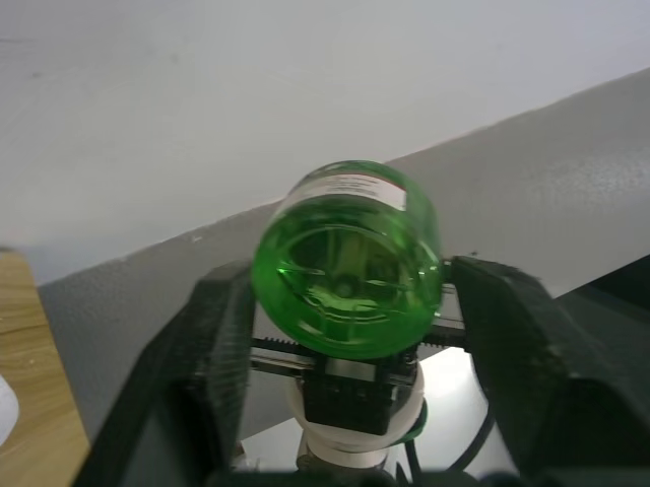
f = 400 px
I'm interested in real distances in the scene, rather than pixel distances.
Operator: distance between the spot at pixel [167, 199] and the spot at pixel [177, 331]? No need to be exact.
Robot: 45 cm.
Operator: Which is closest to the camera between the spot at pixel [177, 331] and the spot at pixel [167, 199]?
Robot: The spot at pixel [177, 331].
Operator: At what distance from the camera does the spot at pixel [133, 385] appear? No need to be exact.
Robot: 6 cm.
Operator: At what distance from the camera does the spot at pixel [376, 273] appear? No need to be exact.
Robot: 10 cm.
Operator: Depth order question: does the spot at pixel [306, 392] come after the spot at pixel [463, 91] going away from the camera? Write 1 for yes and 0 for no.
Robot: 0
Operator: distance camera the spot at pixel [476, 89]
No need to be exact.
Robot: 49 cm.
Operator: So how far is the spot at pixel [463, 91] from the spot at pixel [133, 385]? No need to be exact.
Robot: 51 cm.
